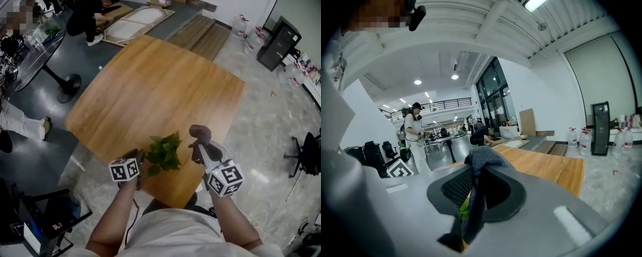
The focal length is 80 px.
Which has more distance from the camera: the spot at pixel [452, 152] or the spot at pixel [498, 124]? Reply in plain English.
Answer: That would be the spot at pixel [498, 124].
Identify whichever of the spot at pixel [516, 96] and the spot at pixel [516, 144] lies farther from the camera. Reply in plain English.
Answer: Probably the spot at pixel [516, 96].
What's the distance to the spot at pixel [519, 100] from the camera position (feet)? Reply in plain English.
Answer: Estimated at 9.2 feet.
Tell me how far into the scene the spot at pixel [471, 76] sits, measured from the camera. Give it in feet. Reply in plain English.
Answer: Maybe 17.5 feet.
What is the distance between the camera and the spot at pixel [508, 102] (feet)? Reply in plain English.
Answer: Depth: 12.4 feet.
